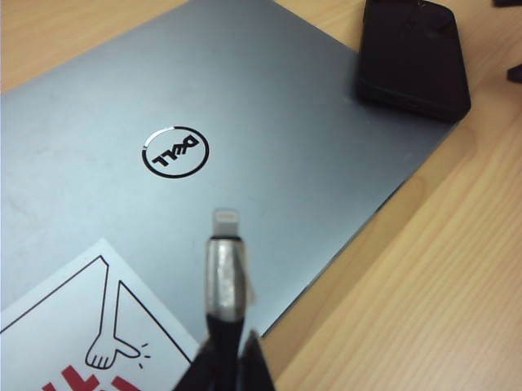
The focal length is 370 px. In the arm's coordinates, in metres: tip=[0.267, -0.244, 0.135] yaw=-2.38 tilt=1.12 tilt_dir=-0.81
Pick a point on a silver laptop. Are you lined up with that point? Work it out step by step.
Silver laptop: pixel (218, 105)
Where the gripper would land if lowered vertically: (231, 344)
Gap right in the picture ≈ -0.027 m
Gap up in the picture ≈ 0.171 m
Picture right, in the arm's axes = (cos(yaw), sin(yaw)) = (cos(-2.38), sin(-2.38)) = (-0.724, -0.690)
Picture up, in the arm's axes = (-sin(yaw), cos(yaw)) = (0.690, -0.724)
Move = gap right × picture right + gap up × picture up = -0.027 × (-0.724, -0.690) + 0.171 × (0.690, -0.724) = (0.138, -0.105) m
New position = tip + move = (0.267, -0.244) + (0.138, -0.105) = (0.405, -0.349) m
Distance to move = √(0.138² + (-0.105)²) = 0.173 m
Lined up (within 0.02 m)? 0.173 ≥ 0.02, so no
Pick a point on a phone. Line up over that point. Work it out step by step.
Phone: pixel (412, 69)
Where the gripper would land if lowered vertically: (231, 344)
Gap right in the picture ≈ 0.109 m
Gap up in the picture ≈ 0.204 m
Picture right, in the arm's axes = (cos(yaw), sin(yaw)) = (cos(-2.38), sin(-2.38)) = (-0.724, -0.690)
Picture up, in the arm's axes = (-sin(yaw), cos(yaw)) = (0.690, -0.724)
Move = gap right × picture right + gap up × picture up = 0.109 × (-0.724, -0.690) + 0.204 × (0.690, -0.724) = (0.062, -0.223) m
New position = tip + move = (0.267, -0.244) + (0.062, -0.223) = (0.329, -0.467) m
Distance to move = √(0.062² + (-0.223)²) = 0.231 m
Lined up to begin with (within 0.02 m)? 0.231 ≥ 0.02, so no
